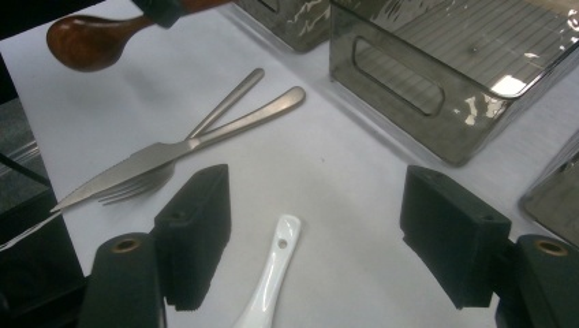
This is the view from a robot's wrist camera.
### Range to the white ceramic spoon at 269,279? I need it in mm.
Approximately 193 millimeters.

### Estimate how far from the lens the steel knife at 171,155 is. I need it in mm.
Approximately 253 millimeters.

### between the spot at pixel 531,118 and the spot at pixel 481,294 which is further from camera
The spot at pixel 531,118.

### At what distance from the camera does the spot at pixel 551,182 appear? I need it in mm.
Approximately 182 millimeters.

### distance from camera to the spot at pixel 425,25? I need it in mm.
Approximately 321 millimeters.

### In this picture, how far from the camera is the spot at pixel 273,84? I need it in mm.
Approximately 296 millimeters.

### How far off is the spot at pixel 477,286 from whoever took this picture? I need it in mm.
Approximately 70 millimeters.

